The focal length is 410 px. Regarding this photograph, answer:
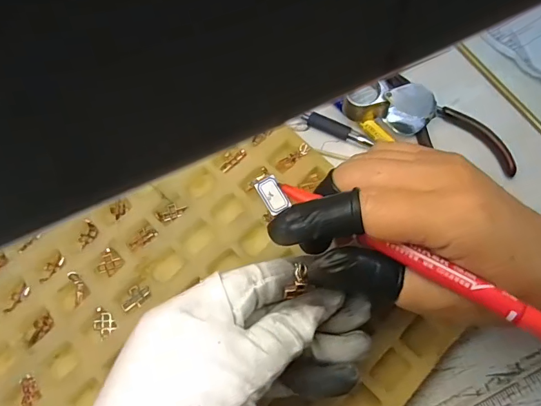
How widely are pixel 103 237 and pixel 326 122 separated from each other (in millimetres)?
164

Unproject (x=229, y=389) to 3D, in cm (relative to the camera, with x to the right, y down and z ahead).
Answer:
(-1.5, 6.9, 15.3)

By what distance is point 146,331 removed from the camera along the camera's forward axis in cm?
16.5

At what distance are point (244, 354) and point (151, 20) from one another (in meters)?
0.465

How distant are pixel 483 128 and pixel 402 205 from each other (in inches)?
6.00

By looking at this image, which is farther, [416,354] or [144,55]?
[144,55]

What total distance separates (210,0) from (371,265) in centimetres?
45.7

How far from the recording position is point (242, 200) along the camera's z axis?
260mm

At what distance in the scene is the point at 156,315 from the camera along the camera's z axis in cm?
16.7

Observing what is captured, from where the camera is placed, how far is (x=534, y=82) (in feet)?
0.941

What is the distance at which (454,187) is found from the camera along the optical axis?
0.527 feet

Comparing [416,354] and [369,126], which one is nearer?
[416,354]

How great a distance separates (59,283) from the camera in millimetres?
247

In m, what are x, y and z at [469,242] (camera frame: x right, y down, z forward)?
(0.074, 0.015, 0.152)

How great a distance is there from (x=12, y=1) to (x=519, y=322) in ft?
1.651

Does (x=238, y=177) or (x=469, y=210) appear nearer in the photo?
(x=469, y=210)

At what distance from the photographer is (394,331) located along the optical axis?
22.4cm

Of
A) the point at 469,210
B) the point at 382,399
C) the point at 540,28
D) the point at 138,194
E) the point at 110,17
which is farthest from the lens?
the point at 110,17

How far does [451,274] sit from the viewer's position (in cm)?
15.9

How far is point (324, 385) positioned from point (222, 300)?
62 mm

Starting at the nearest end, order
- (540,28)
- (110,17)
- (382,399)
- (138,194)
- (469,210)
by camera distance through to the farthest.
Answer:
(469,210) < (382,399) < (138,194) < (540,28) < (110,17)

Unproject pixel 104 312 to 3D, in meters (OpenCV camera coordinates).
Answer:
(-0.095, 0.063, 0.237)

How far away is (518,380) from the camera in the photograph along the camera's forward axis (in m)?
0.225
